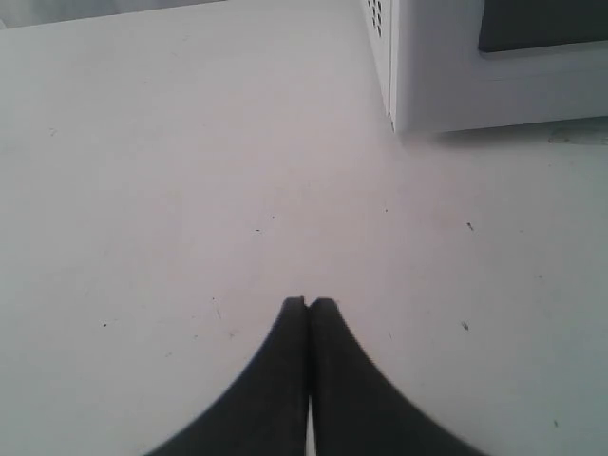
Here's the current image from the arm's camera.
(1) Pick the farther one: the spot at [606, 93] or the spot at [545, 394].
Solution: The spot at [606, 93] is the more distant one.
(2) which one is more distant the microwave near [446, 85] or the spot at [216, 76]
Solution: the spot at [216, 76]
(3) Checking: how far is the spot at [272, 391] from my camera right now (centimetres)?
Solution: Somewhere near 7.5cm.
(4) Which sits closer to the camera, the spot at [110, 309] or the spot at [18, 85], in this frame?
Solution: Pretty sure it's the spot at [110, 309].
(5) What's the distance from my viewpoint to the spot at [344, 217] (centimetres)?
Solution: Maybe 32.6cm.
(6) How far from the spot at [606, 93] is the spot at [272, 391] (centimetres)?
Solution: It's about 33.7cm.
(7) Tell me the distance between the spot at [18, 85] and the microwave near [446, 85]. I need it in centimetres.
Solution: My estimate is 48.7cm.
